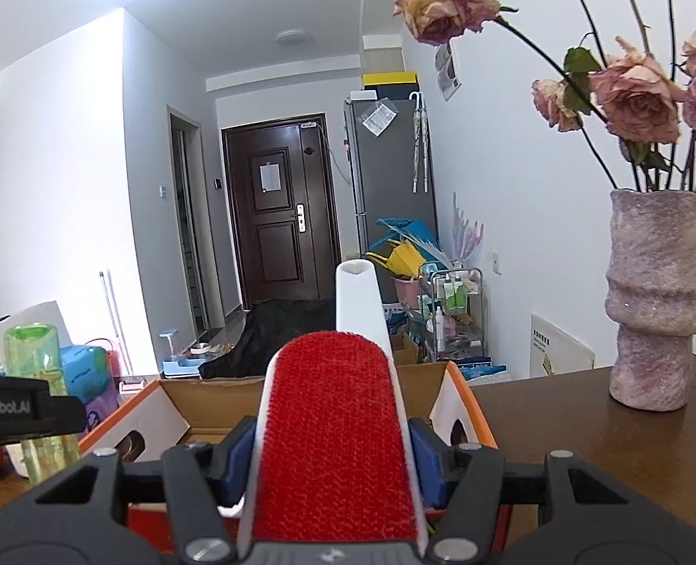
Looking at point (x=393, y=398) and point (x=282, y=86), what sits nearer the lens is point (x=393, y=398).
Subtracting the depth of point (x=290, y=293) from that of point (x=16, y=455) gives -441 centimetres.
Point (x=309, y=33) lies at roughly 340 centimetres from the camera.
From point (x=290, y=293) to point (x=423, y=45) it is 307 centimetres.
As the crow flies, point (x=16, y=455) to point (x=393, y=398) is 45 centimetres.
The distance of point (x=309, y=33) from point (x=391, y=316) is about 268 centimetres.
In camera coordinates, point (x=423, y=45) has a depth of 247 centimetres.
